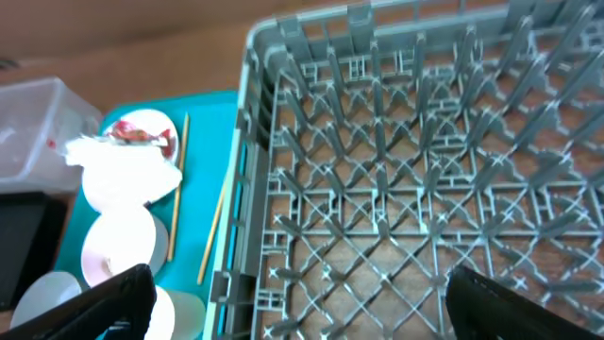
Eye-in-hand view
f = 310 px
Q: Q: lateral offset of the small white cup located at x=126, y=237 from the end effector's fingertips.
A) left: 25 cm B) right: 25 cm
A: A)
Q: Measured only along the gripper's pointing direction, how far away from the fingertips is the small white cup located at x=126, y=237?
A) 19 cm B) 29 cm
A: B)
